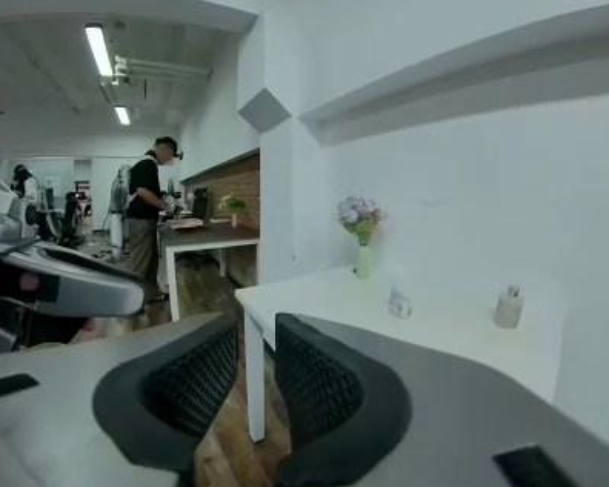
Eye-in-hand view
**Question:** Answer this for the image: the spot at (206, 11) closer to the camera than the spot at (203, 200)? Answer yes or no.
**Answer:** Yes

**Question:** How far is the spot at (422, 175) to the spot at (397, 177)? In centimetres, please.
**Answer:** 10.6

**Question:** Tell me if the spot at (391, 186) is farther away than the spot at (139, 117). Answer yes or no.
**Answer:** No

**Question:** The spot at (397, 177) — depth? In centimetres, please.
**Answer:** 89.8

